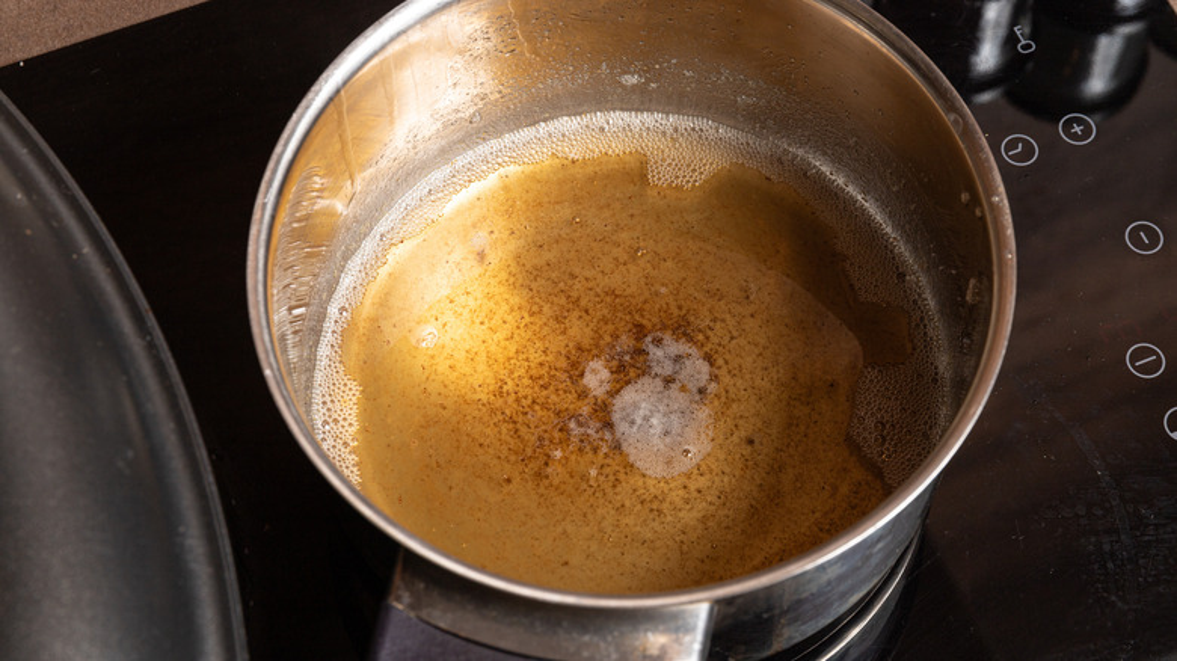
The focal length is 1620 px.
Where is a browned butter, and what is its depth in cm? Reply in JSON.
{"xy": [616, 381], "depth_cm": 37.7}
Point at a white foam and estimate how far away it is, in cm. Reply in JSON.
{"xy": [661, 426], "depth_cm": 36.9}
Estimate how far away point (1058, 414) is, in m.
0.36
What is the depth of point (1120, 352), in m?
0.36
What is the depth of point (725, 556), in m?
0.35
